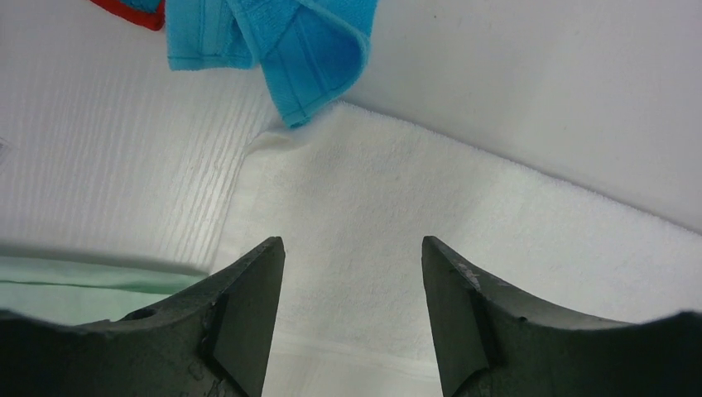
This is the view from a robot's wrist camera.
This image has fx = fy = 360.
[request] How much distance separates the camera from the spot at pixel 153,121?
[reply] Depth: 217 millimeters.
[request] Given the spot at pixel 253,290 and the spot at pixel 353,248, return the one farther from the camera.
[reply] It's the spot at pixel 353,248.
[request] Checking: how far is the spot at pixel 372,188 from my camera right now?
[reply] Estimated at 248 millimeters.
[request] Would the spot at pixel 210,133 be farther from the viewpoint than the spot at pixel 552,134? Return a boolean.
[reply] false
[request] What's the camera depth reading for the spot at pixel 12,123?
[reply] Its depth is about 206 millimeters.
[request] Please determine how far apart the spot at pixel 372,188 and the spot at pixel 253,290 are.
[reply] 154 millimeters
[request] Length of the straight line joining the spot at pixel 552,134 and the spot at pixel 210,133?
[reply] 238 millimeters
